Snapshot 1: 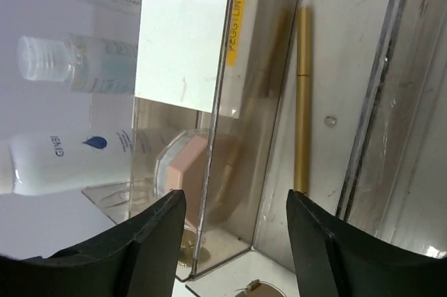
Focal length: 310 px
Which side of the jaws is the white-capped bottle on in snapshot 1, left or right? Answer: Left
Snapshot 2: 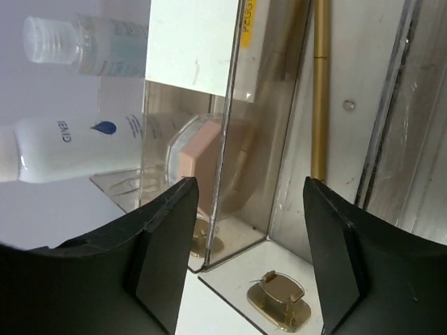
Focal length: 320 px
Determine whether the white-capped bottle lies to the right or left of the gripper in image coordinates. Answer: Left
